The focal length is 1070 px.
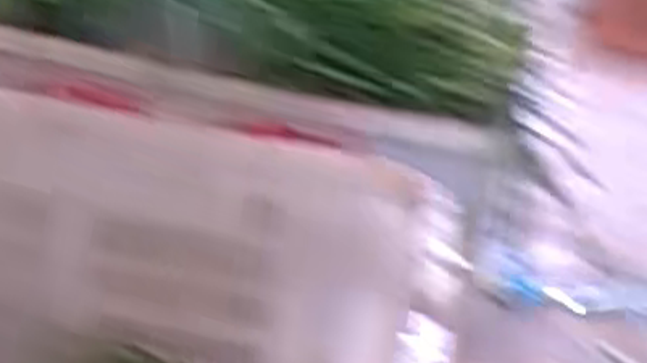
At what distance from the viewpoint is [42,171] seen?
990mm

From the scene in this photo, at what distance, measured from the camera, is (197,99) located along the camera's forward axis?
1002 mm

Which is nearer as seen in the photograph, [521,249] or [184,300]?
[184,300]

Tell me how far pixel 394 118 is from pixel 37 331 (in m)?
0.409

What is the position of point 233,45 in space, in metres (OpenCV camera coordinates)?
(-0.086, -0.130, 1.019)

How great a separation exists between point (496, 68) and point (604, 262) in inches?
21.44

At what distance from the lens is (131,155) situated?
3.148ft

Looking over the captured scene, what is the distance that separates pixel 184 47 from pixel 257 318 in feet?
0.880

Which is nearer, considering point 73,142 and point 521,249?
point 73,142

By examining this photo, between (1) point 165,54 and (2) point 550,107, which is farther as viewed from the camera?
(2) point 550,107

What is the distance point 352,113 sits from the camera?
974 millimetres

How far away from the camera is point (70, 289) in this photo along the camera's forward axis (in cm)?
102.4

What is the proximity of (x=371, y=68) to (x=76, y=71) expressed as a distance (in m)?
0.291

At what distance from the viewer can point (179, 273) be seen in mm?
988

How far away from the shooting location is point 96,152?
37.82 inches

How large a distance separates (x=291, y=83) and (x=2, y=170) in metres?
0.286

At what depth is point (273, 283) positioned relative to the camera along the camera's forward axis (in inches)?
37.71

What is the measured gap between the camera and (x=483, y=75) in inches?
41.08

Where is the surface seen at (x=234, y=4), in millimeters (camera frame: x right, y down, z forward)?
(-84, -168, 1009)

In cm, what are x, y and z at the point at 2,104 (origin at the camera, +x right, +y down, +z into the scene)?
(-29.6, -7.1, 97.0)

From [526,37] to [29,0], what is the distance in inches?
20.28

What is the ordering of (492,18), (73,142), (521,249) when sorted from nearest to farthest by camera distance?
(73,142), (492,18), (521,249)

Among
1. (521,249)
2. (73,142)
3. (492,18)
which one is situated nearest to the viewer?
(73,142)
